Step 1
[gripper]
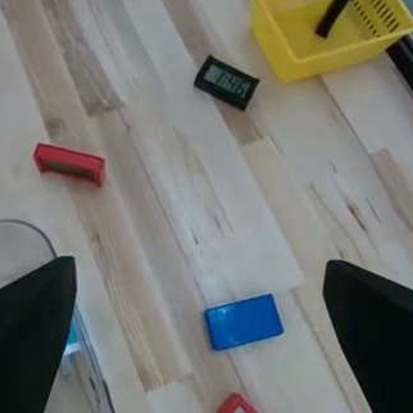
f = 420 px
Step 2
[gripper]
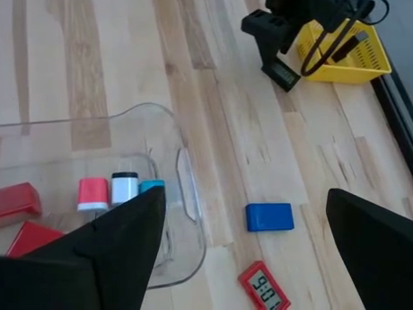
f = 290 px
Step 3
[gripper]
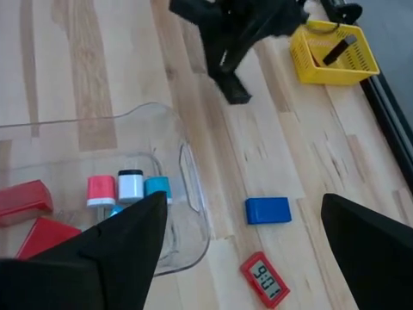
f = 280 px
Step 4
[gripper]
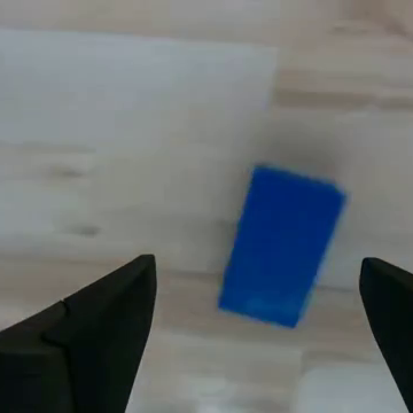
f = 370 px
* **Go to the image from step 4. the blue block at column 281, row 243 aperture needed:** 0.036 m
